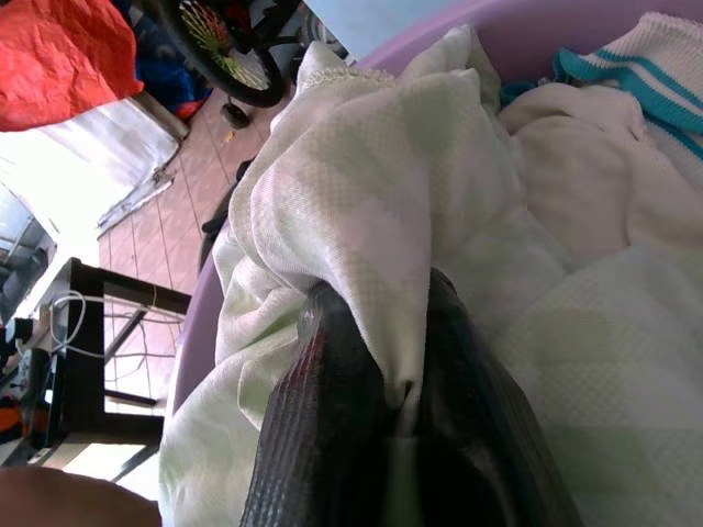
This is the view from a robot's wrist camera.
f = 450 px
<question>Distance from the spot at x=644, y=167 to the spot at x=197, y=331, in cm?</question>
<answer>23.3</answer>
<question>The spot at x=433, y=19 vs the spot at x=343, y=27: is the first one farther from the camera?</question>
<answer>No.</answer>
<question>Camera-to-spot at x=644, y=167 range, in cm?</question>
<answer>15.1</answer>
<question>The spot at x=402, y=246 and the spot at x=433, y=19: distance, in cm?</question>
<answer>20.0</answer>
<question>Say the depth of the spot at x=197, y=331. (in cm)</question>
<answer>26.2</answer>
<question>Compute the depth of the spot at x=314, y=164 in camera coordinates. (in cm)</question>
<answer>7.1</answer>
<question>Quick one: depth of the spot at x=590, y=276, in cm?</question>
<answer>9.9</answer>
